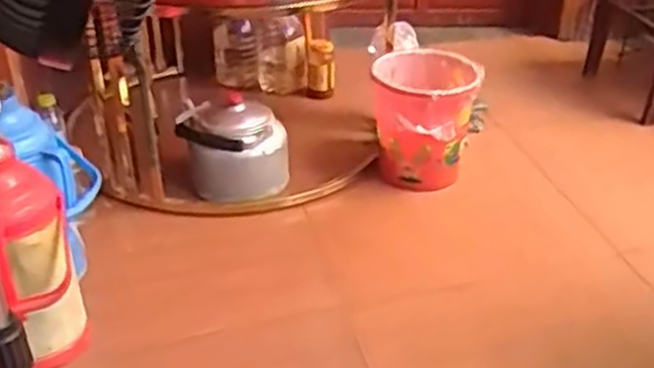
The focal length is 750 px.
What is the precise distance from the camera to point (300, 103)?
209.5 centimetres

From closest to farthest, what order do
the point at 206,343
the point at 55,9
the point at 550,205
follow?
the point at 55,9 → the point at 206,343 → the point at 550,205

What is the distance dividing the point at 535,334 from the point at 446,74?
640 mm

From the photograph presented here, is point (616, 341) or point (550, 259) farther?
point (550, 259)

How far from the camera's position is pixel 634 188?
5.759 feet

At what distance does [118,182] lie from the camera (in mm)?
1617

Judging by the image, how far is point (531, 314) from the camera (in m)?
1.371

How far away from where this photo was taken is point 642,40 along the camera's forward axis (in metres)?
2.398

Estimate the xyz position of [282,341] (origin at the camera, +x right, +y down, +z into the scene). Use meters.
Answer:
(-0.074, 0.271, 1.309)

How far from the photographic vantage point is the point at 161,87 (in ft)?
6.951

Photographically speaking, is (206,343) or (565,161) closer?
(206,343)

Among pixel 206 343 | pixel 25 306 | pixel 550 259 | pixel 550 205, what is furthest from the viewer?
pixel 550 205

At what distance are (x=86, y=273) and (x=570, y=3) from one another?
1765mm

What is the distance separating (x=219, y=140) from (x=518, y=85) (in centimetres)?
100.9

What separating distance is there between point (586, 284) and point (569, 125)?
0.628m

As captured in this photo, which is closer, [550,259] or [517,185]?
[550,259]

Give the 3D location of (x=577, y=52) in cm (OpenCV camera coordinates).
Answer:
(79.2, -41.9, 228.0)

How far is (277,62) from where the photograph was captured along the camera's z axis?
2.056 m

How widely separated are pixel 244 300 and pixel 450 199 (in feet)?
1.772

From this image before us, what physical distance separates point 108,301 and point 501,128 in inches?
43.56

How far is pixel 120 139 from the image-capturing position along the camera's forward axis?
1612 millimetres

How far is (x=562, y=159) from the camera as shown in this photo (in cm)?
187.3

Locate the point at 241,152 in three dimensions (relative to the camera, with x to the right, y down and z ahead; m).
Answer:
(-0.172, -0.065, 1.561)
